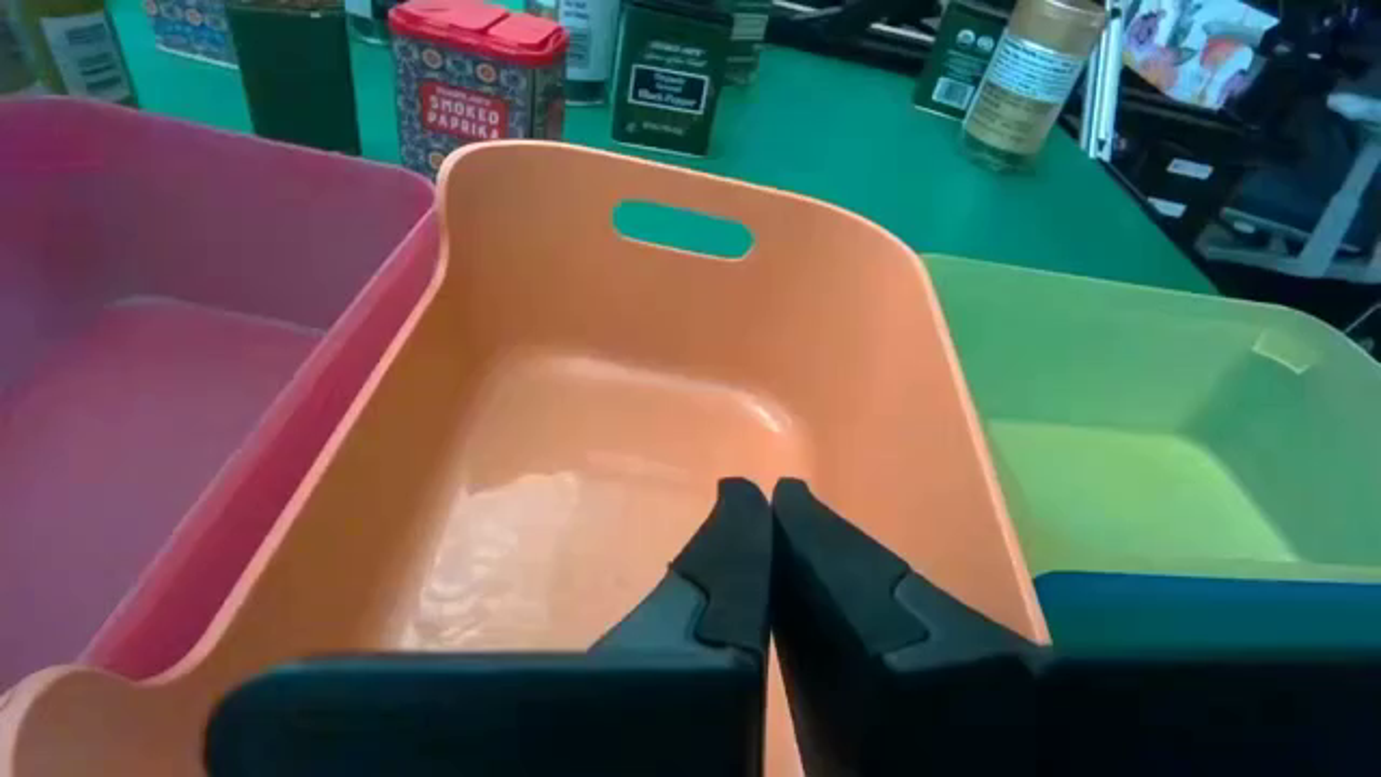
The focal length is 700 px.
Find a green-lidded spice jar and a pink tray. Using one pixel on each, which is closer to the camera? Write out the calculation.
Green-lidded spice jar: pixel (659, 111), depth ≈ 40.8 cm
Pink tray: pixel (219, 255), depth ≈ 22.1 cm
Depths: 22.1 < 40.8
Answer: pink tray
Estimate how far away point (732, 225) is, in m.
0.36
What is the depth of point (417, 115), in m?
0.30
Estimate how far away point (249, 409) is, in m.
0.21
